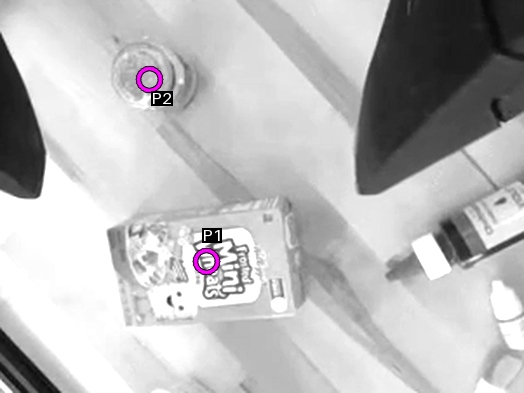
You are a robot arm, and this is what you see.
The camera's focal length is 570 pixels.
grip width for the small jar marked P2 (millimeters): 39
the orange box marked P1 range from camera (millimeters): 373
